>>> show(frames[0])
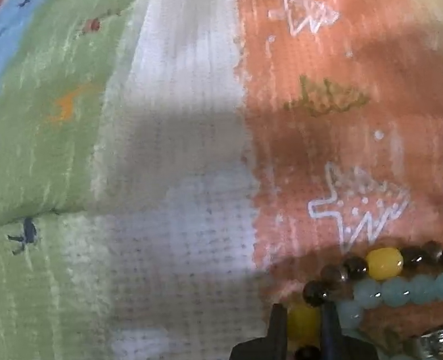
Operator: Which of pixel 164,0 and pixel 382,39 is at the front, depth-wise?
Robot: pixel 382,39
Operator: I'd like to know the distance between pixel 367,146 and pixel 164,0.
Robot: about 17.9cm
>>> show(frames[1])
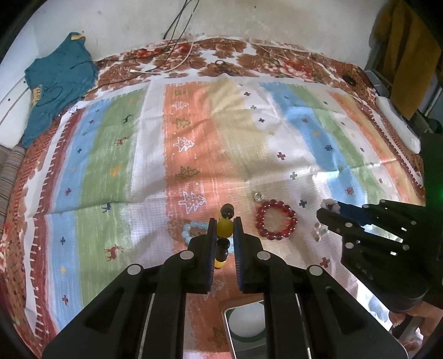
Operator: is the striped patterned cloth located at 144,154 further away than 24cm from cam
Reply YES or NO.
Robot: YES
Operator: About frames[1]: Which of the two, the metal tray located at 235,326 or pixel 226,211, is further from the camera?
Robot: the metal tray located at 235,326
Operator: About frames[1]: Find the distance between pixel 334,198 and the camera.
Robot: about 29.5cm
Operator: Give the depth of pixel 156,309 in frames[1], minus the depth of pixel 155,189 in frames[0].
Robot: -9.7cm
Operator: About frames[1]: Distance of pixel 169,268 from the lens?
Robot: about 6.8cm
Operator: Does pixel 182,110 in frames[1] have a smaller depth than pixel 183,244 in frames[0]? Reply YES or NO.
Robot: NO
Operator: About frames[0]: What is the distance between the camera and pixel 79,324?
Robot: about 12.6cm
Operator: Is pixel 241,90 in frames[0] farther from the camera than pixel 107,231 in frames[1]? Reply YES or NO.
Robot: NO
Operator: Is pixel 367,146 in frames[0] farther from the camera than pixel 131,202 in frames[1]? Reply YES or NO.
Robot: NO
